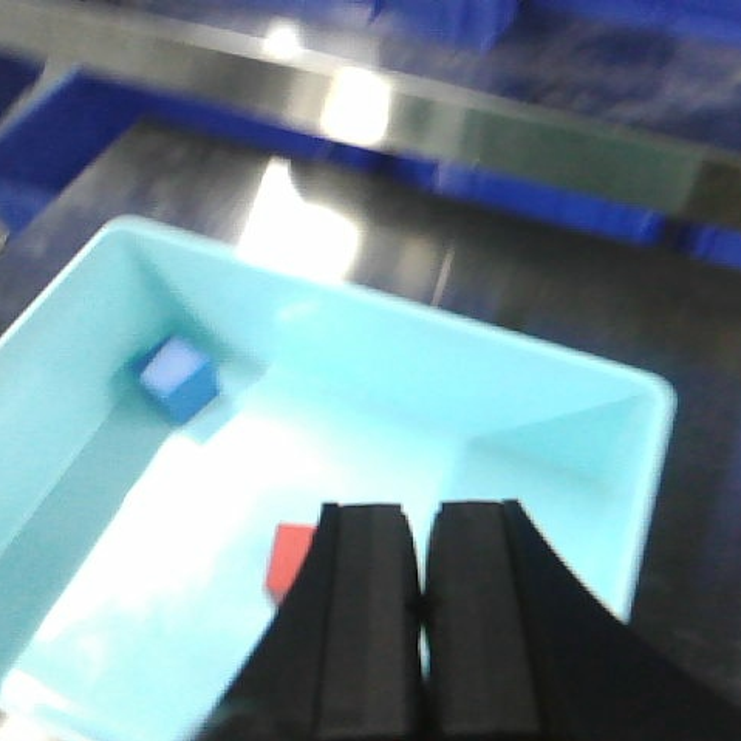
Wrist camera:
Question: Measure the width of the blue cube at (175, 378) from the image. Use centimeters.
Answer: It's about 4.1 centimeters across.

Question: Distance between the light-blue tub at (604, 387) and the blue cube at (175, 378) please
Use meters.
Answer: Roughly 0.249 meters.

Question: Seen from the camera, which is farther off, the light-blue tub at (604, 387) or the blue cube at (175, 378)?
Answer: Farther: the blue cube

